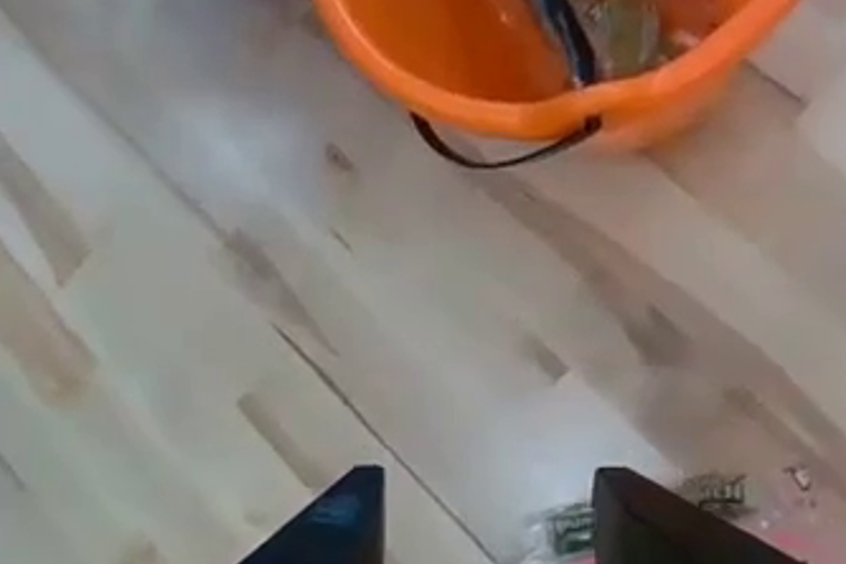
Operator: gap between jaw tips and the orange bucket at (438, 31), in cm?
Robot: 25.6 cm
